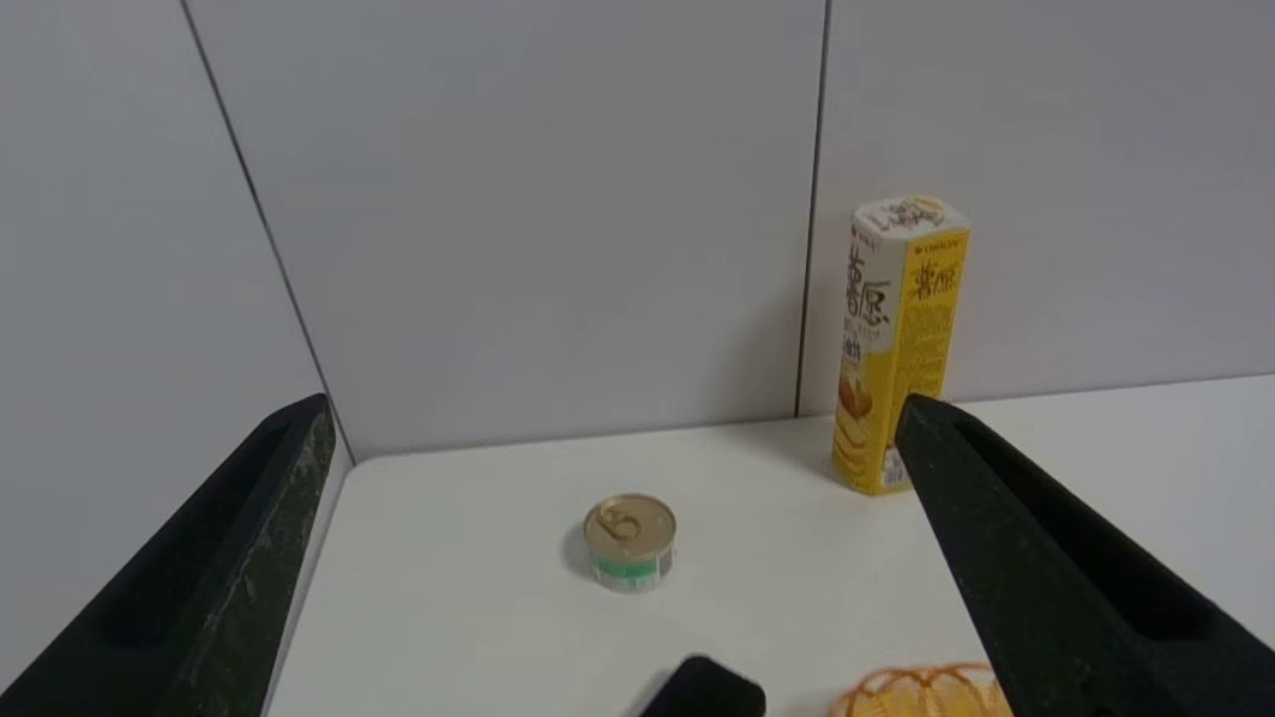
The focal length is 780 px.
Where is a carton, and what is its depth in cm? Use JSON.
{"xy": [907, 228], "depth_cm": 46.7}
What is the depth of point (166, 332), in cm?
47.1
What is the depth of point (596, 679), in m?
0.502
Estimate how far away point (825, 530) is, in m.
0.568
